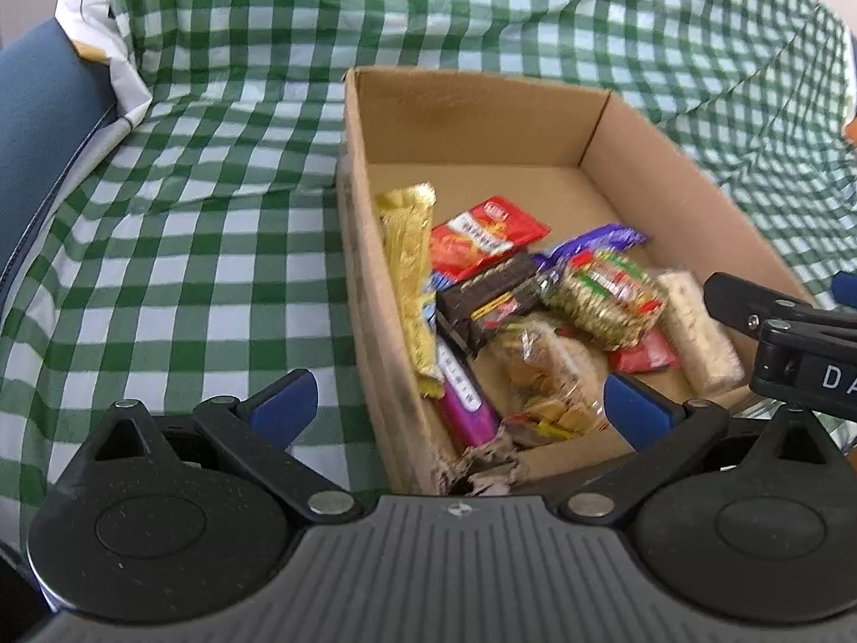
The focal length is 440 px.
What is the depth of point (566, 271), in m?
0.32
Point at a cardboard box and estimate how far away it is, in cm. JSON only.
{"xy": [575, 156], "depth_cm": 49.2}
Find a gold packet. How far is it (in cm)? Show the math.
Location: (407, 207)
Endpoints: (403, 188), (439, 397)
Size in the image = √((439 - 403)² + (397 - 188)²) = 212 px
Actual size ≈ 12.3 cm
Depth = focal length · actual size / size in the image = 440 · 12.3 / 212 = 25.5 cm
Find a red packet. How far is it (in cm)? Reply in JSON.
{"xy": [489, 231], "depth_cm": 37.3}
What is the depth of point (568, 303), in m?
0.31
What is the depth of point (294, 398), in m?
0.11
